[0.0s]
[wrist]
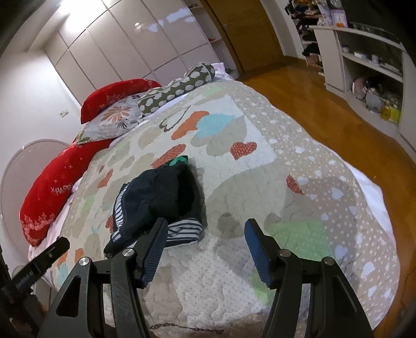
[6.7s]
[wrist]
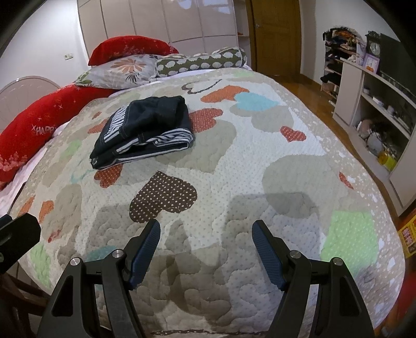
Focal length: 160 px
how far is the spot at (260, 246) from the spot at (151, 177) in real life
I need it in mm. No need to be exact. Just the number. 152
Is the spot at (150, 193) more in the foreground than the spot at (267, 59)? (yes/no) Yes.
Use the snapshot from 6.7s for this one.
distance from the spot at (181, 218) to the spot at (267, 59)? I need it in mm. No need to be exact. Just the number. 2944
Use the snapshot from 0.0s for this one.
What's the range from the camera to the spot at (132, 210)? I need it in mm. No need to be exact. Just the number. 186
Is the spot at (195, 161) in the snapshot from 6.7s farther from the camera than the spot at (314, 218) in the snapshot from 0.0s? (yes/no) Yes.
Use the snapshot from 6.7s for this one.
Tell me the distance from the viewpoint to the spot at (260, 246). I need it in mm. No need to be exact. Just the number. 97
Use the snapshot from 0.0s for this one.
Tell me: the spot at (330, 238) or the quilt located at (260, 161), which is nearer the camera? spot at (330, 238)
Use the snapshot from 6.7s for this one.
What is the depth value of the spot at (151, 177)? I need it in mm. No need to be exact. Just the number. 197
